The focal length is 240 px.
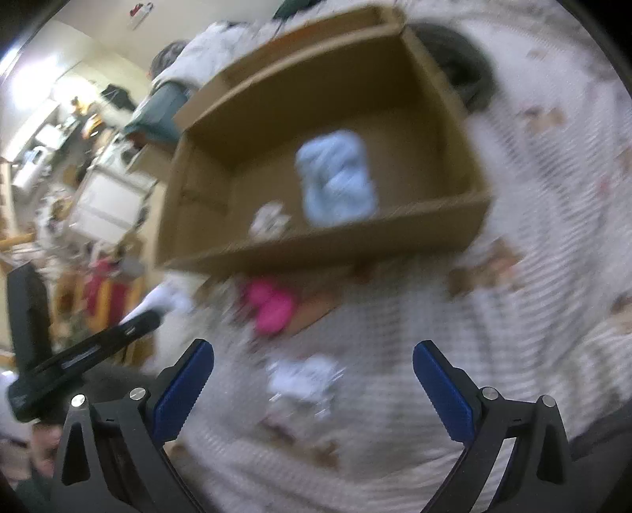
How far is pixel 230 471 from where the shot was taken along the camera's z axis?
18.7 cm

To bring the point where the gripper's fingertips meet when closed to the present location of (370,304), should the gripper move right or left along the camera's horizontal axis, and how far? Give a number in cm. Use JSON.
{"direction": "right", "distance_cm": 4.4}

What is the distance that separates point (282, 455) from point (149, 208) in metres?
2.71

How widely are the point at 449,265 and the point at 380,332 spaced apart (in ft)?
0.25

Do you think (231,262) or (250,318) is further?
(250,318)

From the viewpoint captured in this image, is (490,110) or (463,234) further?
(490,110)

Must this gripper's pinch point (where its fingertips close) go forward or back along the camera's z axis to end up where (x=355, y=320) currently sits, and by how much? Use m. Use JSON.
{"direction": "forward", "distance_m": 0.062}

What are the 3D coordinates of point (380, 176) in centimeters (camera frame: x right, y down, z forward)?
(6.4, -9.4, 21.6)

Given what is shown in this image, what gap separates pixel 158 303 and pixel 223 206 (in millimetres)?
163

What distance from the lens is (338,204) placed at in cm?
17.1

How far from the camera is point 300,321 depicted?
210mm

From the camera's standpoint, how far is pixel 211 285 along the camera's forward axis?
29.1 centimetres

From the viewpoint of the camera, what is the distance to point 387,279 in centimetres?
19.2

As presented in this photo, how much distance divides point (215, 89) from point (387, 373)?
17.65 inches

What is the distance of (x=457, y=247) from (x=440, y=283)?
0.03 meters

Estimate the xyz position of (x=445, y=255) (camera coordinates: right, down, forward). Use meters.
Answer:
(0.104, -0.014, 0.173)

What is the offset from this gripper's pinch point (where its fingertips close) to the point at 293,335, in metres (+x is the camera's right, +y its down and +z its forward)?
(-0.020, 0.019, 0.084)

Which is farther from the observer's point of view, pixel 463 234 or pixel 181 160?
pixel 181 160

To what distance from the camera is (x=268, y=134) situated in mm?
268

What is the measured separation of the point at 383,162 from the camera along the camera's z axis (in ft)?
0.71

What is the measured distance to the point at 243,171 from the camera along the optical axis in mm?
314

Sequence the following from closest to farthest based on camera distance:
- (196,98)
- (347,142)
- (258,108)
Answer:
(347,142) → (258,108) → (196,98)

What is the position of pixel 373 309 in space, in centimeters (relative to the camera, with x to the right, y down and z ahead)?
(4.7, 2.8, 18.7)

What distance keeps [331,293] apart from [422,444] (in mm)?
146

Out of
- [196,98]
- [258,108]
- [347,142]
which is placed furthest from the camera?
[196,98]

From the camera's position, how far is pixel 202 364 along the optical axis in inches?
3.72

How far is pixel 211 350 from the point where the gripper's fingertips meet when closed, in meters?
0.06
